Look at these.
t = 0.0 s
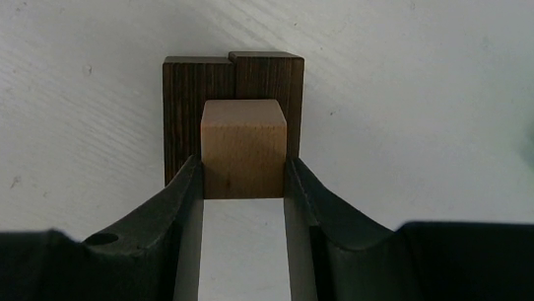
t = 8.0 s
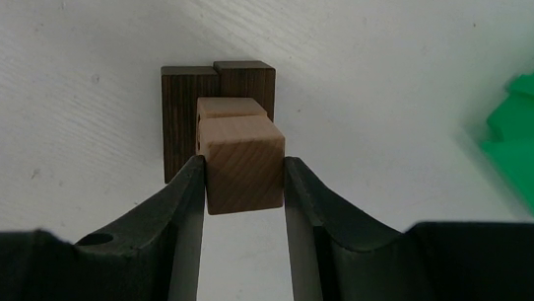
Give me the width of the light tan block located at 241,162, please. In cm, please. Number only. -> 2.8
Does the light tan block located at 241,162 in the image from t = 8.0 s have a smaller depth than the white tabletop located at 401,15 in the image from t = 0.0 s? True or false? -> True
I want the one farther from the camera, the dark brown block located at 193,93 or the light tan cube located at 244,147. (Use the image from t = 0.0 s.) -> dark brown block
